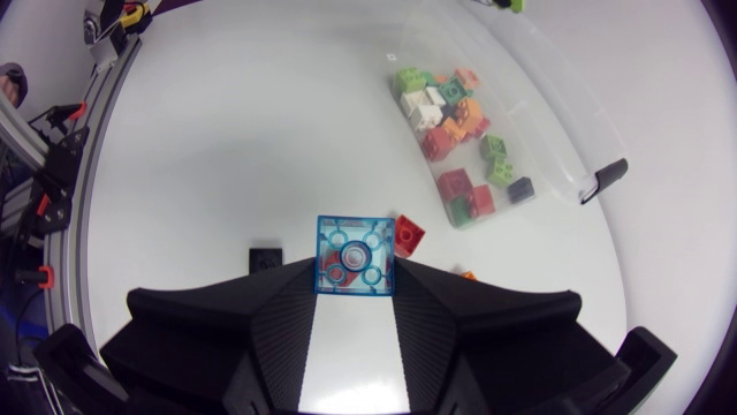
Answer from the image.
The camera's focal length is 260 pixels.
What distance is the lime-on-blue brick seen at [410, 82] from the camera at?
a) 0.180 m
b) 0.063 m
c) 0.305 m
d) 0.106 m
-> c
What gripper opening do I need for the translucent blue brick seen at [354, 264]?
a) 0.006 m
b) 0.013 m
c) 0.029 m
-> c
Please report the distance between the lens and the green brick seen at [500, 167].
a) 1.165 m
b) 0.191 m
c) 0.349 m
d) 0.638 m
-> b
